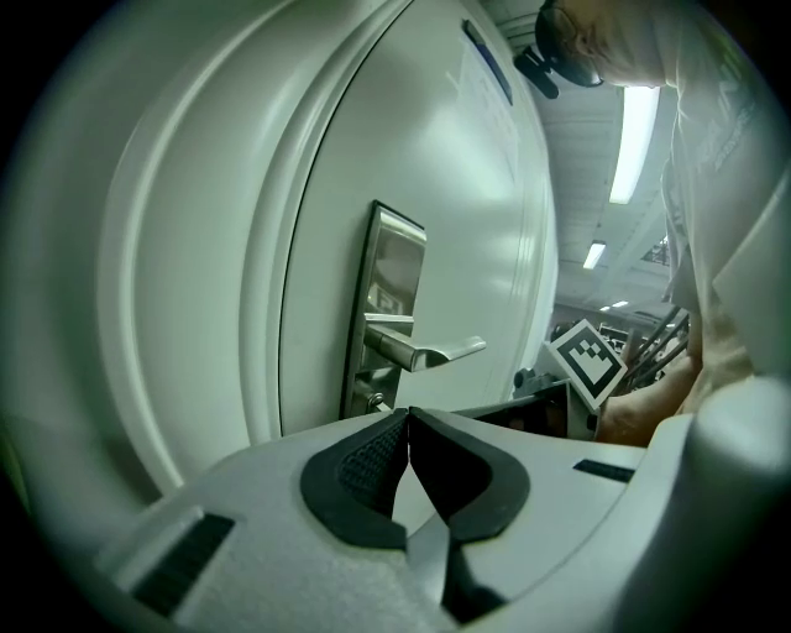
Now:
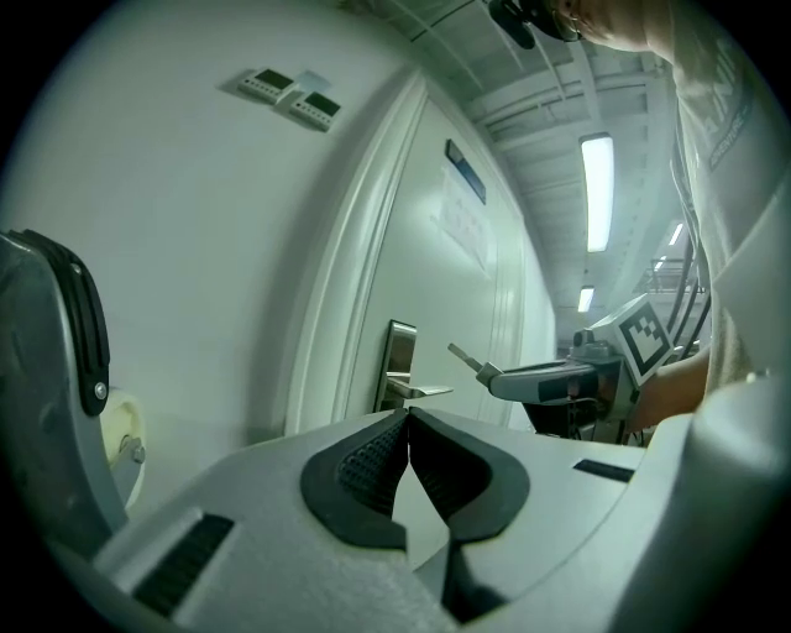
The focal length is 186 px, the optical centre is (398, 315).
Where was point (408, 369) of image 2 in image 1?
[411, 303]
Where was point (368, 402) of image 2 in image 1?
[330, 375]
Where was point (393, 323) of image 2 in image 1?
[380, 209]
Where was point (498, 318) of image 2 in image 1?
[523, 252]
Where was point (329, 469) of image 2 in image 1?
on the gripper
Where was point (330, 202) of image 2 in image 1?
out of view
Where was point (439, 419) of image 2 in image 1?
on the gripper
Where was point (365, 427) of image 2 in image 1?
on the gripper
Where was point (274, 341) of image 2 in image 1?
out of view
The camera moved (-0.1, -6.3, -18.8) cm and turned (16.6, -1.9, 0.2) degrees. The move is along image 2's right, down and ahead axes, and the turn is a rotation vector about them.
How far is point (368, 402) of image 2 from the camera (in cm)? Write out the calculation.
In image 1: (330, 375)
Lens distortion: small
Corrected for the turn = (330, 375) rotated by (-16.6, 1.9, -0.2) degrees = (327, 442)
Disparity in x = 327 - 368 = -41 px
Pixels from centre = 327 - 398 = -71 px
Depth = (focal length * move right - pixels from centre * move ahead) / disparity = (186 * (-0.1) - (-71) * (-18.8)) / (-41) = (-18.6 - 1334.8) / (-41) = -1353.4 / (-41) = 33.0 cm
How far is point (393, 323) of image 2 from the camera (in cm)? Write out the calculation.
In image 1: (380, 209)
Lens distortion: too large to triangulate
Depth ~ 36.2 cm
